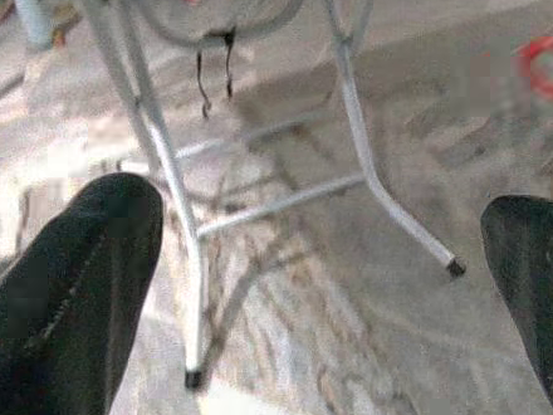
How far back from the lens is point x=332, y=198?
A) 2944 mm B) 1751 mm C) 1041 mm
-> C) 1041 mm
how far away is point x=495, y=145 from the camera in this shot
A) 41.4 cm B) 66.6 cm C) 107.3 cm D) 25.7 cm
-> C) 107.3 cm
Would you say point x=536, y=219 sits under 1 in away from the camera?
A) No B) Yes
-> A) No
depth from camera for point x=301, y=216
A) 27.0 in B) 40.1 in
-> B) 40.1 in
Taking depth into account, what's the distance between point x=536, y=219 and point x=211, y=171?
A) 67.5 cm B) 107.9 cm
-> B) 107.9 cm
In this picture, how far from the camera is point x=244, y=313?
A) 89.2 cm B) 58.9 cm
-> A) 89.2 cm
